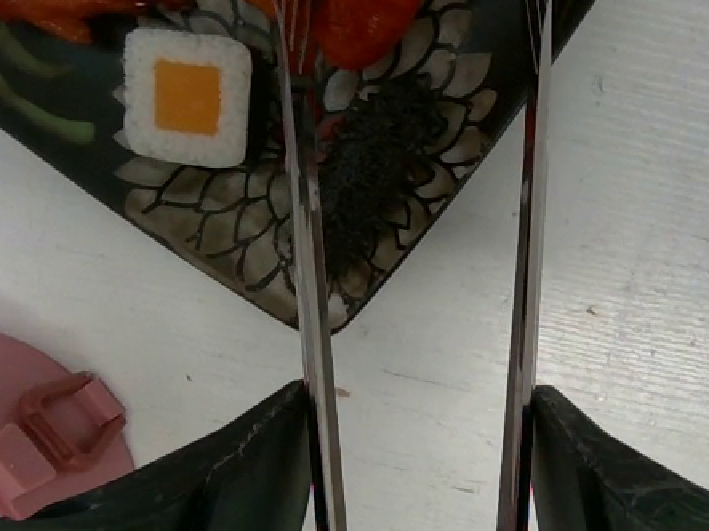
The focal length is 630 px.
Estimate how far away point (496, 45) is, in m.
0.199
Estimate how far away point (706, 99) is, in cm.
21.1
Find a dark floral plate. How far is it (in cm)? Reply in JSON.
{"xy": [48, 90], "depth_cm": 21.6}
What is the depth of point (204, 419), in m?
0.274
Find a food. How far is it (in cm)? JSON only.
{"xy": [188, 80], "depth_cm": 19.6}
